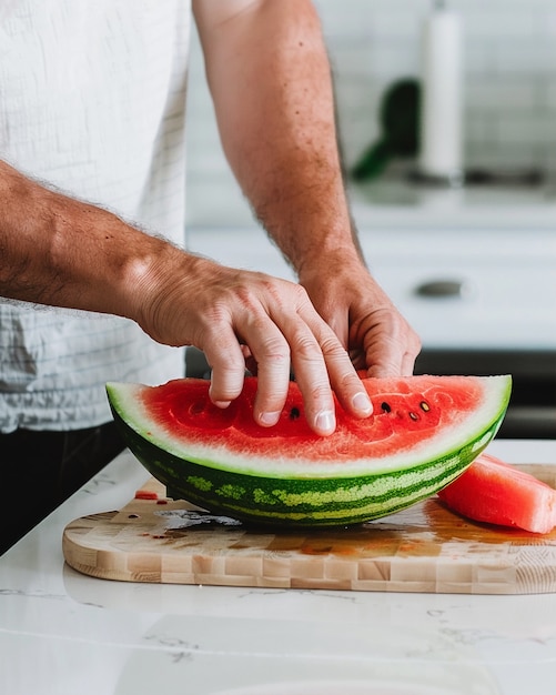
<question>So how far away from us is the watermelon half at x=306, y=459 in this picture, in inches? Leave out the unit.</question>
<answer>49.9</answer>
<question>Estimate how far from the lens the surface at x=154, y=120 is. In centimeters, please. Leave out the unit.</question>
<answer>174.6</answer>
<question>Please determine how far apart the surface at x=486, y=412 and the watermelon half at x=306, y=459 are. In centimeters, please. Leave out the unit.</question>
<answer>15.4</answer>
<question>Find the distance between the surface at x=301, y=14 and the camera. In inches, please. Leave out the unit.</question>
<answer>73.1</answer>
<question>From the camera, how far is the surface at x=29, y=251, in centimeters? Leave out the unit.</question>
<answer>131.3</answer>
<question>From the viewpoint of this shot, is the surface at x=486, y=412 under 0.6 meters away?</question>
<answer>No.</answer>
